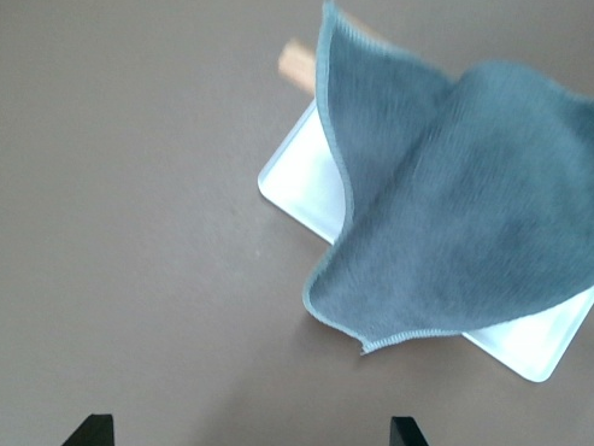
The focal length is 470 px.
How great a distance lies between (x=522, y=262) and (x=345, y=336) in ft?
0.466

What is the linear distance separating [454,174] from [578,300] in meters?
0.192

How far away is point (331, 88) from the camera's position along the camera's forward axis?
0.204 metres

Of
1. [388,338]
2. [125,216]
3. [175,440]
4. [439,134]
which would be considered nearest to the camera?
[439,134]

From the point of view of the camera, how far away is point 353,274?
23.0 cm

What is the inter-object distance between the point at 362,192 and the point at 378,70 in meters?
0.054

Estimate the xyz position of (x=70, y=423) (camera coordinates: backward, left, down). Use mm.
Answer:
(-293, 148, 131)

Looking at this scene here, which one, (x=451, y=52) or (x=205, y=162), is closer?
(x=205, y=162)

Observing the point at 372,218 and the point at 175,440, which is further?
the point at 175,440

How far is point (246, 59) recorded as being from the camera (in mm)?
345

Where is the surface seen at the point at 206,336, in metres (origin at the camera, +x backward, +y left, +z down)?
(-0.308, 0.061, 0.076)

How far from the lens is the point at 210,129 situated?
0.334m

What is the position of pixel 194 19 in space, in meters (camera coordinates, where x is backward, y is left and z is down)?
(-0.349, 0.075, -0.149)

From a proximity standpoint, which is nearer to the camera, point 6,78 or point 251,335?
point 251,335

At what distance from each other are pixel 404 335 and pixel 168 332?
155mm

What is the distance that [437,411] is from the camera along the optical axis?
308mm

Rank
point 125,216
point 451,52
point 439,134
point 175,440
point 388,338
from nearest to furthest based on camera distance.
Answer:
1. point 439,134
2. point 388,338
3. point 175,440
4. point 125,216
5. point 451,52

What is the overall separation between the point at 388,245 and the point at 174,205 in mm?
167

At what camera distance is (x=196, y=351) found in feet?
1.003

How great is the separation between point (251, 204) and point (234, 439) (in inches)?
6.20

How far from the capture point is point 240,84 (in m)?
0.341

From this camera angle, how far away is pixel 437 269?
214mm

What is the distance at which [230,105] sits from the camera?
33.8 centimetres
